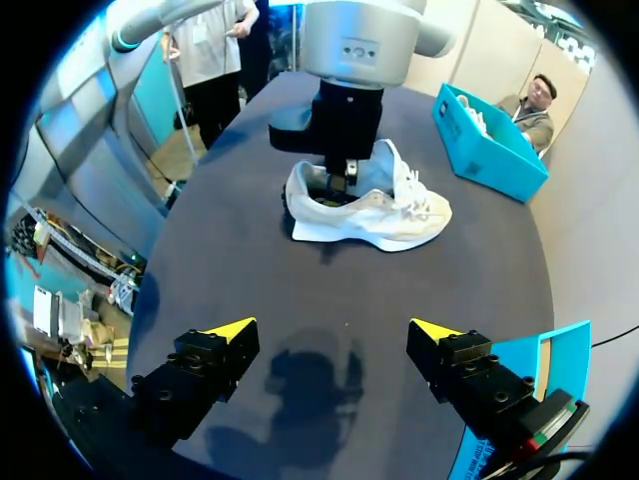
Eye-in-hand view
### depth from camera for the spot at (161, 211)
around 23.1 inches

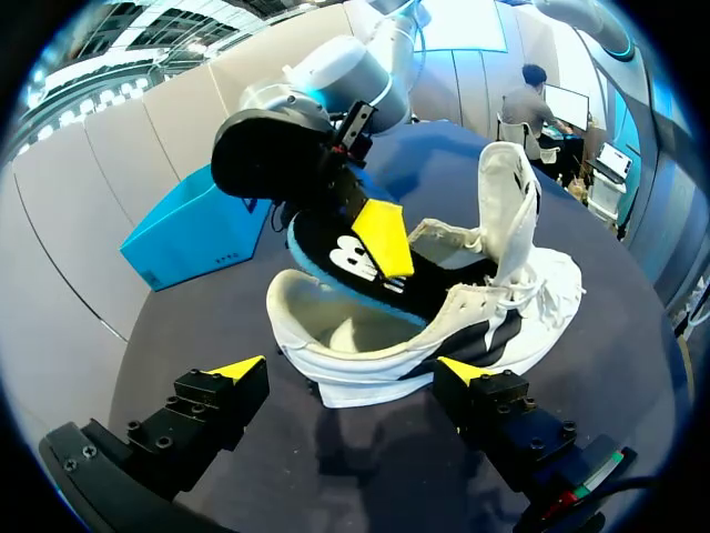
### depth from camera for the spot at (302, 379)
around 8.4 inches

